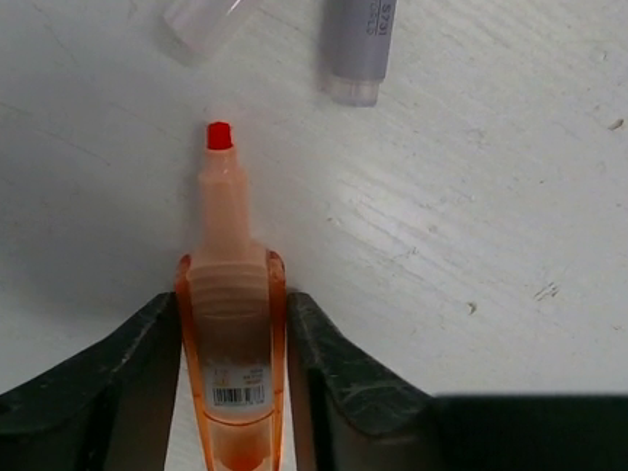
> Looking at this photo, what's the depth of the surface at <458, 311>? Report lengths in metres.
Depth: 0.157 m.
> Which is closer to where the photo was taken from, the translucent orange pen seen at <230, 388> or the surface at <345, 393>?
The surface at <345, 393> is nearer the lens.
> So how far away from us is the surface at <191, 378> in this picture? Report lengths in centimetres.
The depth is 14.8 cm.
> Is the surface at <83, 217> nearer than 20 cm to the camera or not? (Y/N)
Y
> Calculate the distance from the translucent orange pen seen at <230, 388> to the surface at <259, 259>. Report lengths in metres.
0.035 m
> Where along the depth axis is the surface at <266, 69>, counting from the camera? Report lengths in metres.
Somewhere near 0.122 m.
